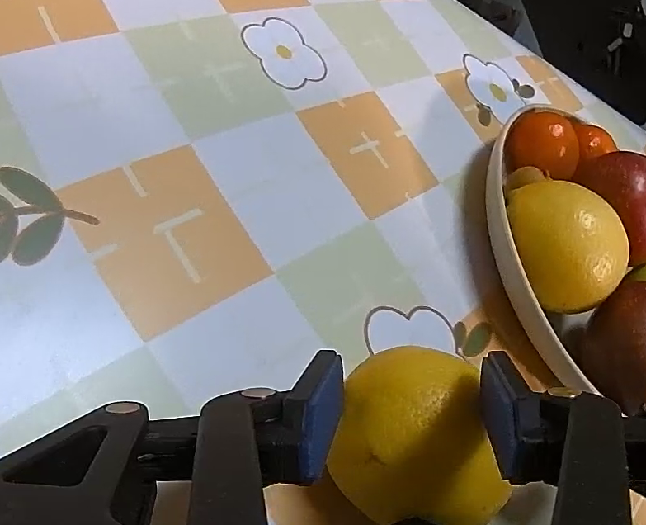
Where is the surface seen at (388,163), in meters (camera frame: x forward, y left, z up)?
(0.274, -0.029, 0.044)

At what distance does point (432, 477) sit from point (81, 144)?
149 millimetres

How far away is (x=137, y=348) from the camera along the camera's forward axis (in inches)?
6.98

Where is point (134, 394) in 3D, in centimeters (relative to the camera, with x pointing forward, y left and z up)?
(17.1, 5.5, -3.8)

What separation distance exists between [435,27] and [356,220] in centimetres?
17.6

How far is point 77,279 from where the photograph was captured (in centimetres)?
17.5

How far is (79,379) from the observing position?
0.164 meters

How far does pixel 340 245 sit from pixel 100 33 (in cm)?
12.5

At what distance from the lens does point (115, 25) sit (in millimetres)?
219

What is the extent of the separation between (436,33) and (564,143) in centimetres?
11.1

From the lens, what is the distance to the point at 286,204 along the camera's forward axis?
0.231 m

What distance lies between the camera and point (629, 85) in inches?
43.72

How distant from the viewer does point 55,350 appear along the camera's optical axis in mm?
163

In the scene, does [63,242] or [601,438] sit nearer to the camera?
[601,438]

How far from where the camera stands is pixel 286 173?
9.36 inches

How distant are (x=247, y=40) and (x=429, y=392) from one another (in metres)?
0.176

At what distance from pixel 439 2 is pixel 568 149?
0.484 feet

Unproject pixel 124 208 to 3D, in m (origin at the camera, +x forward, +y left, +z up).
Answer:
(0.193, 0.065, 0.017)

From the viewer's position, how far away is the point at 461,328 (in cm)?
25.5

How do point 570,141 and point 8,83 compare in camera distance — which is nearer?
point 8,83

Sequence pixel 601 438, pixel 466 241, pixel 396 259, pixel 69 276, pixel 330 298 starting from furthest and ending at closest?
pixel 466 241 > pixel 396 259 > pixel 330 298 > pixel 69 276 > pixel 601 438

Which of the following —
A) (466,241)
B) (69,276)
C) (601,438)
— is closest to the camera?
(601,438)

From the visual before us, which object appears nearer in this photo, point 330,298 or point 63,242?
point 63,242
